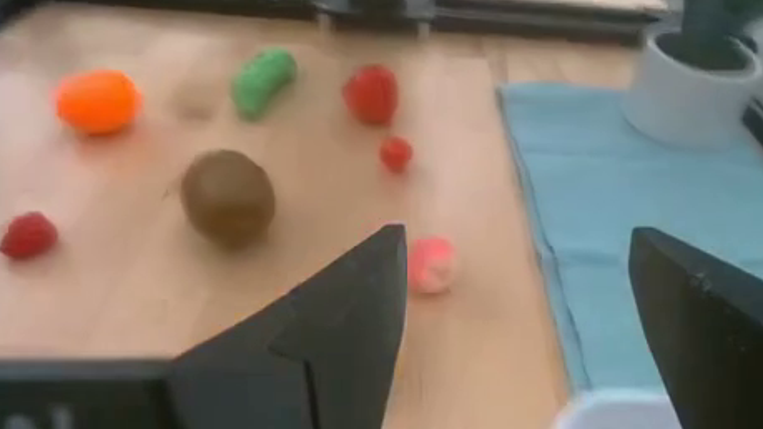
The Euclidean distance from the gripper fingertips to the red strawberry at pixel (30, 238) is 31.7 centimeters.
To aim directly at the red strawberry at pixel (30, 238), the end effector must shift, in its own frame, down.
